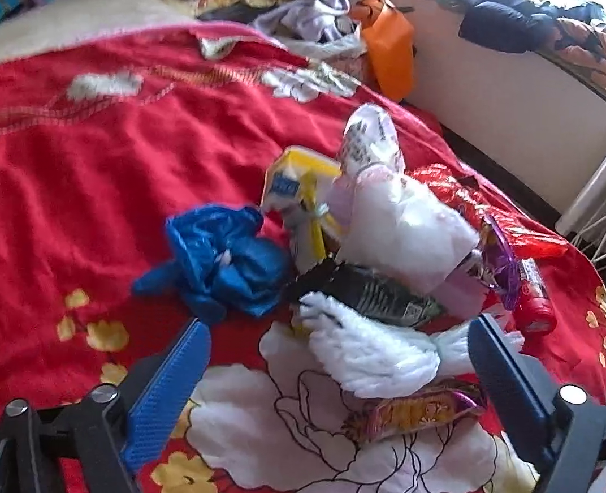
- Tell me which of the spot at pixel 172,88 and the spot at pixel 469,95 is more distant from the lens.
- The spot at pixel 469,95.
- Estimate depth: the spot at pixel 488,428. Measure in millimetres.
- 173 millimetres.
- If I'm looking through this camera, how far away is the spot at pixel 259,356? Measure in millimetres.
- 173 millimetres.
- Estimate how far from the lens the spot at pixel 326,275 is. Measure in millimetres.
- 157 millimetres.
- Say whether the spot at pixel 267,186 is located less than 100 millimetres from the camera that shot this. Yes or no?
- No.
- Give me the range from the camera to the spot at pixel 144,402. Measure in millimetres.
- 72 millimetres.
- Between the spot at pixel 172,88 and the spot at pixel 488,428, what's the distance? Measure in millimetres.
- 450 millimetres.
